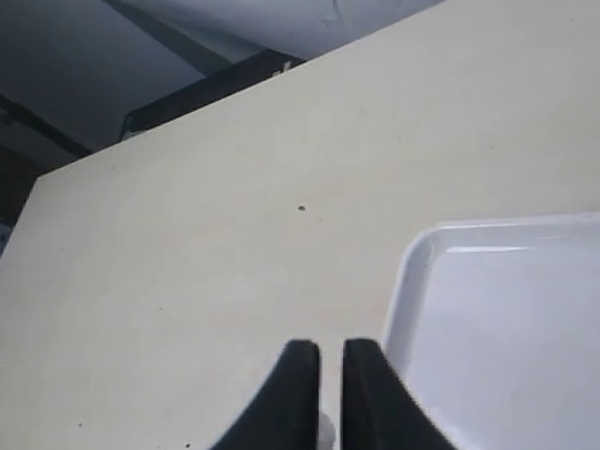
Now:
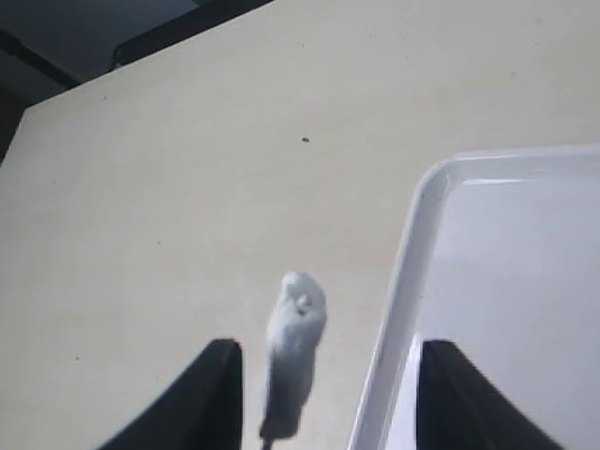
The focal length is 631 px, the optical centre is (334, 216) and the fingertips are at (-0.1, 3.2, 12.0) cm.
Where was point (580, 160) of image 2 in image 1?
[554, 229]
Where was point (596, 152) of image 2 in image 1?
[569, 222]
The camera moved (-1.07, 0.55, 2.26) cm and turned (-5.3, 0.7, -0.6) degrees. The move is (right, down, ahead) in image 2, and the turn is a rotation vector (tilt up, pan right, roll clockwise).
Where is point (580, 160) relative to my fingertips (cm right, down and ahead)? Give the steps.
In image 1: (554, 229)
Lens distortion: small
With the camera's turn undone = (554, 229) rotated by (5.3, -0.7, 0.6) degrees = (546, 173)
Disparity in x = 546 − 580 = -34 px
Pixels from centre = 546 − 334 = 212 px
Depth = (focal length × move right − pixels from centre × move ahead) / disparity = (631 × (-1.07) − 212 × 2.26) / (-34) = (-675.17 − 479.12) / (-34) = -1154.29 / (-34) = 33.9 cm
Right of the camera = (x − centre x) × depth / focal length = (580 − 334) × 33.9 / 631 = 13.2 cm
Down from the camera = (y − centre y) × depth / focal length = (160 − 216) × 33.9 / 631 = -3.0 cm
From the fingertips = (right, down, depth) − fingertips = (13.2, -3.0, 33.9) − (-0.1, 3.2, 12.0) = (13.3, -6.2, 21.9) cm
Would closing now pinch that exact spot? no
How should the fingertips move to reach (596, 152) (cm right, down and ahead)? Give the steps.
In image 1: (569, 222)
Lens distortion: small
With the camera's turn undone = (569, 222) rotated by (5.3, -0.7, 0.6) degrees = (561, 166)
Disparity in x = 561 − 596 = -35 px
Pixels from centre = 561 − 334 = 227 px
Depth = (focal length × move right − pixels from centre × move ahead) / disparity = (631 × (-1.07) − 227 × 2.26) / (-35) = (-675.17 − 513.02) / (-35) = -1188.19 / (-35) = 33.9 cm
Right of the camera = (x − centre x) × depth / focal length = (596 − 334) × 33.9 / 631 = 14.1 cm
Down from the camera = (y − centre y) × depth / focal length = (152 − 216) × 33.9 / 631 = -3.4 cm
From the fingertips = (right, down, depth) − fingertips = (14.1, -3.4, 33.9) − (-0.1, 3.2, 12.0) = (14.2, -6.6, 21.9) cm
Would closing now pinch that exact spot? no
